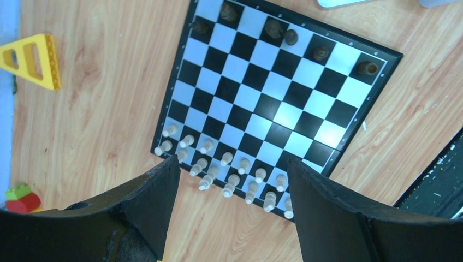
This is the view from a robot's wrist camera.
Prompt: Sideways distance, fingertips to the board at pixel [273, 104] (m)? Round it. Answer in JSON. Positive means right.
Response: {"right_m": 0.05}

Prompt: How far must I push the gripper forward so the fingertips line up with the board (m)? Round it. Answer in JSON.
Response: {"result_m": 0.16}

